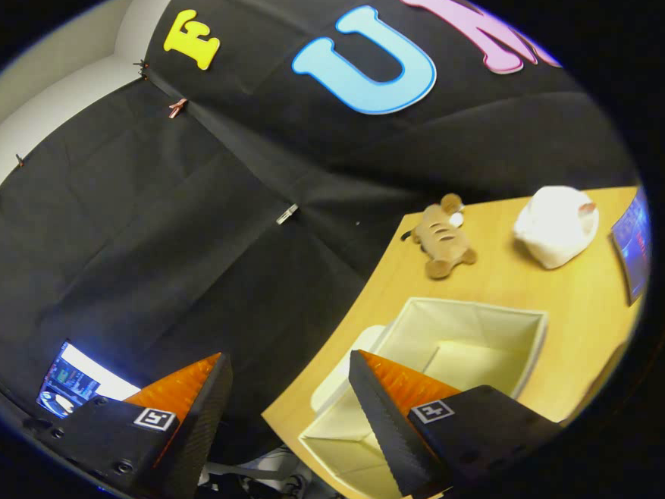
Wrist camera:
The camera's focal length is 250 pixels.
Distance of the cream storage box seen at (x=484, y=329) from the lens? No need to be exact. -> It's about 0.27 metres away.
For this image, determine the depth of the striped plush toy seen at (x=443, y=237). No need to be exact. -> It's about 0.52 metres away.
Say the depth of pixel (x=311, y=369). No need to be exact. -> Looks like 0.55 metres.
